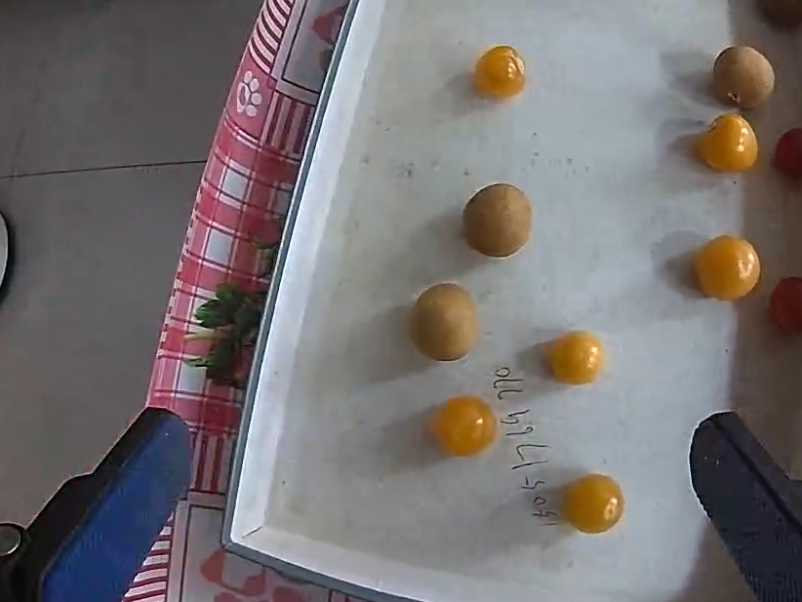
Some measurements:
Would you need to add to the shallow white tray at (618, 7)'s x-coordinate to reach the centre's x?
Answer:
No
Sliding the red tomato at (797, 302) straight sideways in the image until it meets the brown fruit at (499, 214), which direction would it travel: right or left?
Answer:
Left
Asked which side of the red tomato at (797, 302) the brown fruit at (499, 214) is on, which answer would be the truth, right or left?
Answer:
Left
